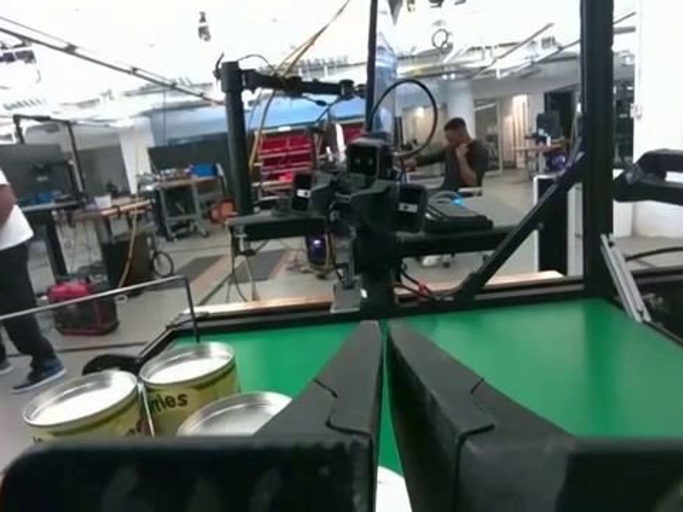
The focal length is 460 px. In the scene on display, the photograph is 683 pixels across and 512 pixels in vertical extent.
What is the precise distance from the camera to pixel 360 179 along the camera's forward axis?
619 mm

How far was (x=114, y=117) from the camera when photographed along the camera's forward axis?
4946mm

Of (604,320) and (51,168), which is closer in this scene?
(604,320)

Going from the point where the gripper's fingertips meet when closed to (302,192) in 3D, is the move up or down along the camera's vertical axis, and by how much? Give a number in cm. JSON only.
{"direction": "up", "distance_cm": 10.7}

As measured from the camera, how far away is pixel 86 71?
4.724 metres

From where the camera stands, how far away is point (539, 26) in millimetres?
4326

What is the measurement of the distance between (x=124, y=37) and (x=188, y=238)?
84.45 inches

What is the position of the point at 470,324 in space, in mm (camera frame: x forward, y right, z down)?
(704, 197, 105)

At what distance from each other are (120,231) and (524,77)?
4.345 metres

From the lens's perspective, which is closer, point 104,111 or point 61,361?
point 61,361

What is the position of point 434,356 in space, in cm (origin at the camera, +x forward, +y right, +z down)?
(8.4, 1.7, 1.8)

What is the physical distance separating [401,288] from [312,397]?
0.753 metres

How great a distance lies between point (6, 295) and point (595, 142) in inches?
123.51

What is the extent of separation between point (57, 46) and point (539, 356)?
5067mm

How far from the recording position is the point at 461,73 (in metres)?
4.538

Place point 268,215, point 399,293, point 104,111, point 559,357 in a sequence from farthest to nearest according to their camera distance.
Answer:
point 104,111
point 268,215
point 399,293
point 559,357

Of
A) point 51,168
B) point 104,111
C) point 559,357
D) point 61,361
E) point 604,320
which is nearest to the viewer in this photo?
point 559,357

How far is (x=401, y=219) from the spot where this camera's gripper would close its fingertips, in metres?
0.488

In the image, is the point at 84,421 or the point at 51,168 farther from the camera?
the point at 51,168

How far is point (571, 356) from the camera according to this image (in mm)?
568

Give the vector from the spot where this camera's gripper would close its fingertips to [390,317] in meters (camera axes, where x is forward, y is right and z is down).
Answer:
(0.672, 0.073, 0.085)

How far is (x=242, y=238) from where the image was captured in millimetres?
1218

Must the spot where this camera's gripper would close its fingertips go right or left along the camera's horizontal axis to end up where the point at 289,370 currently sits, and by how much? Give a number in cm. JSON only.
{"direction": "left", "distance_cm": 8.1}

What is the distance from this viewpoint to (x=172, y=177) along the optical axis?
5.118 meters

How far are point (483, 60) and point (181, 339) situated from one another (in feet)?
14.846

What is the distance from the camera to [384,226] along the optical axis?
580mm

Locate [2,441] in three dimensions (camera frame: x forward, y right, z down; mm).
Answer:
(2171, -1621, 887)
